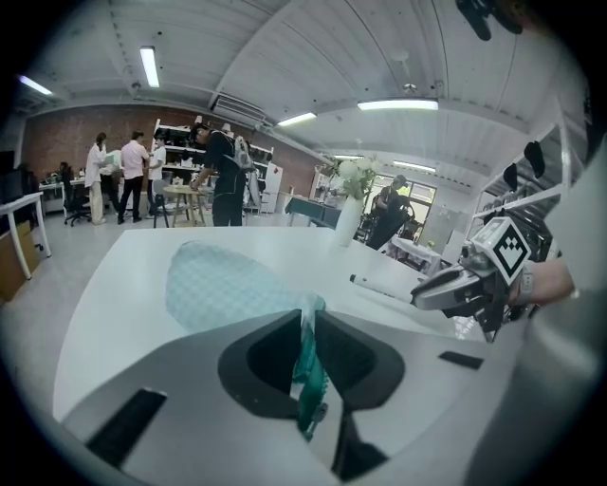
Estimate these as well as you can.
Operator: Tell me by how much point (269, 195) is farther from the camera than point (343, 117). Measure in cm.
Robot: 156 centimeters
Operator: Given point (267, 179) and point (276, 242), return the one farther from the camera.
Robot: point (267, 179)
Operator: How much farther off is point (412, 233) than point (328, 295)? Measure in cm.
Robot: 418 centimeters
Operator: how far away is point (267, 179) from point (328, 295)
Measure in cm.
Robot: 448 centimeters
